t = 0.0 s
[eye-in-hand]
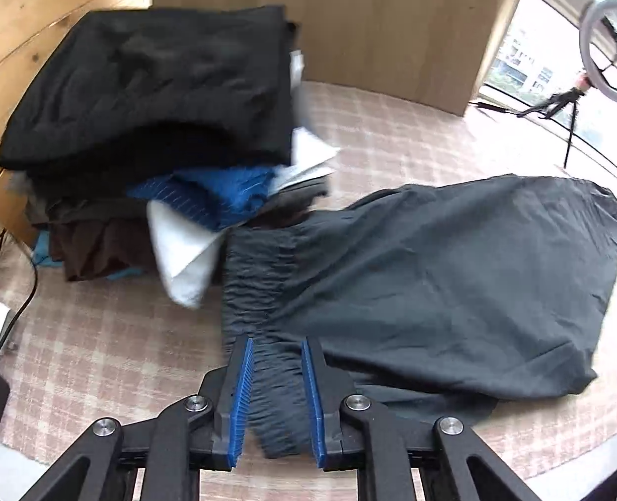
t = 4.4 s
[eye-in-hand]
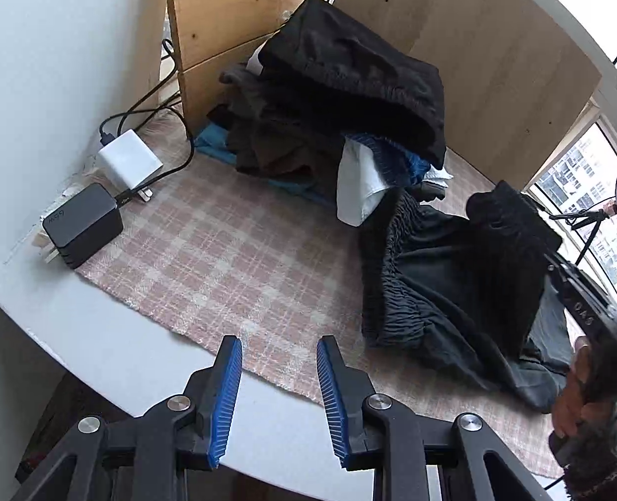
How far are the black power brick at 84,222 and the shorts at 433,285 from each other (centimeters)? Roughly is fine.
32 cm
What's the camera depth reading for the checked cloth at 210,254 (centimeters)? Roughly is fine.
25 cm
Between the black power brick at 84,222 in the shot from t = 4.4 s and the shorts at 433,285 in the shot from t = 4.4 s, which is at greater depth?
the shorts
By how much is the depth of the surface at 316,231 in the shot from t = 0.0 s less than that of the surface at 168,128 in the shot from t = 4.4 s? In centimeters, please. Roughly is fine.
10 cm
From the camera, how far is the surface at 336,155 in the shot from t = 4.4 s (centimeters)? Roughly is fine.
29 cm
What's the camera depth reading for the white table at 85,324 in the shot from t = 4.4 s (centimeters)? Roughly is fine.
18 cm
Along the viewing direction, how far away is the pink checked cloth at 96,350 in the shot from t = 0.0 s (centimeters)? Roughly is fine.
19 cm
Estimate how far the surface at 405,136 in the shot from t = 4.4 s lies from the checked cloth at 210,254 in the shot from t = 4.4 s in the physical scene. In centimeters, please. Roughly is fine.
20 cm
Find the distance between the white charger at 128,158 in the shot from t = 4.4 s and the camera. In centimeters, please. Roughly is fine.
23 cm
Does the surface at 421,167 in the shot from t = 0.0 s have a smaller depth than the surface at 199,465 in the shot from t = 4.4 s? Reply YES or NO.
NO
